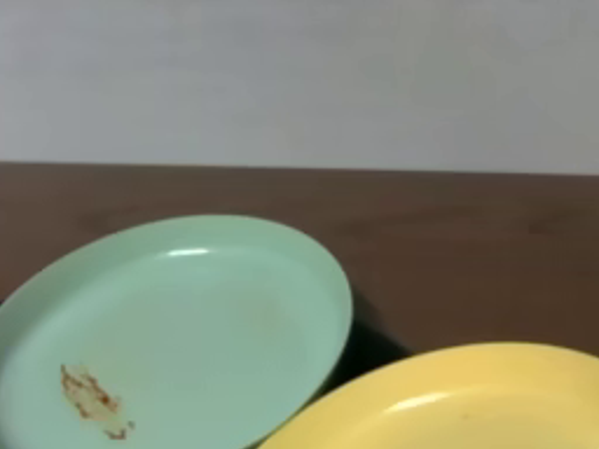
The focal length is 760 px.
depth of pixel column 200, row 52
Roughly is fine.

0.62 meters

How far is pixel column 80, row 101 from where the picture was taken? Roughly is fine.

0.67 meters

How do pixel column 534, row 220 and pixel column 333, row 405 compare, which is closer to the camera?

Pixel column 333, row 405

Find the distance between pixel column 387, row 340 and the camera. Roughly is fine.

0.38 meters

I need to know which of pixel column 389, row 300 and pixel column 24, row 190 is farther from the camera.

Pixel column 24, row 190

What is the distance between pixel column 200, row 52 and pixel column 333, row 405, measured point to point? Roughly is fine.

0.37 meters

